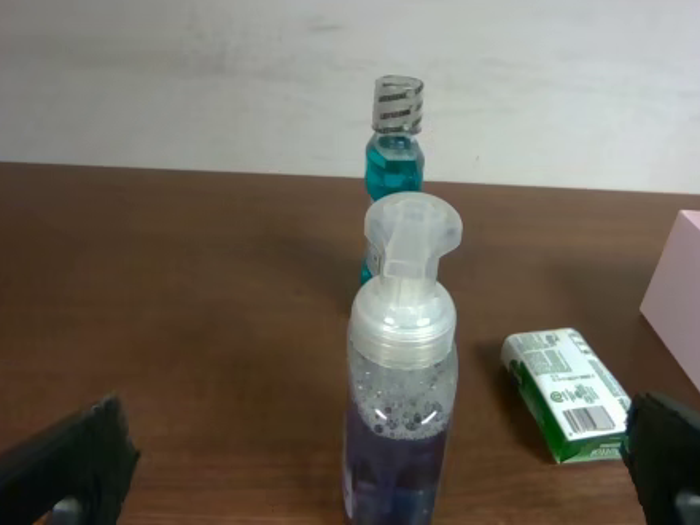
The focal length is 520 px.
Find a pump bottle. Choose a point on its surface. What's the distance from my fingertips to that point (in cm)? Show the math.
Where the fingertips would meet: pixel (379, 422), depth ≈ 9.5 cm
Pump bottle: pixel (400, 382), depth ≈ 18.0 cm
Forward = object depth - fingertip depth = 18.0 - 9.5 = 8.5 cm
Right of the fingertips ≈ 0.6 cm
Down from the fingertips ≈ 1.6 cm
Total distance = √(forward² + right² + down²) = √(8.5² + 0.6² + 1.6²) = 8.7 cm
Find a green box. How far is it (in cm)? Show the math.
Pixel: (565, 393)
Opposite edges: (540, 331), (608, 460)
Size in the image = √((608 - 540)² + (460 - 331)²) = 146 px
Physical size ≈ 8.6 cm
Distance = focal length · physical size / size in the image = 520 · 8.6 / 146 = 30.6 cm
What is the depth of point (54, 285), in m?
0.402
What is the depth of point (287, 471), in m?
0.274
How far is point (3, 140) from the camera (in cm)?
59.8
